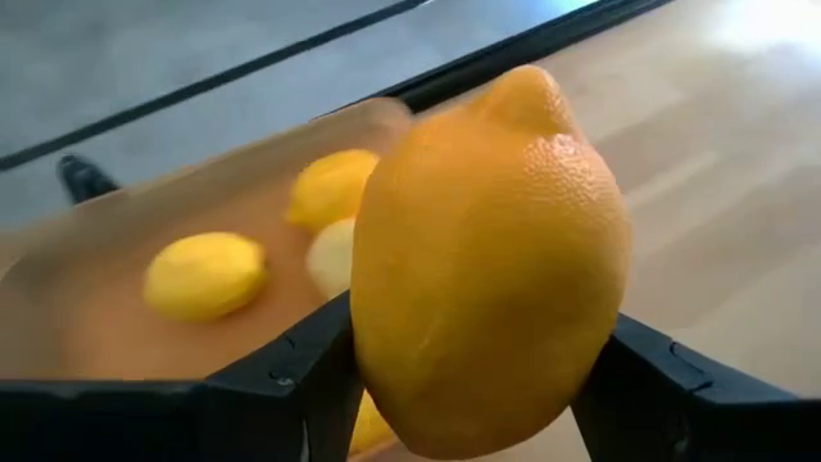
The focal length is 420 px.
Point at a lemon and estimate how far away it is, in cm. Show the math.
Pixel: (207, 270)
Opposite edges: (145, 276), (264, 276)
Size in pixels = 264 − 145 = 119 px
Real size ≈ 6.5 cm
Distance = focal length × real size ÷ size in pixels = 420 × 6.5 ÷ 119 = 22.9 cm
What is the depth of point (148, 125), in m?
1.47
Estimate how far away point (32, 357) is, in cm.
23.2
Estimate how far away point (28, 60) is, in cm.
162.8
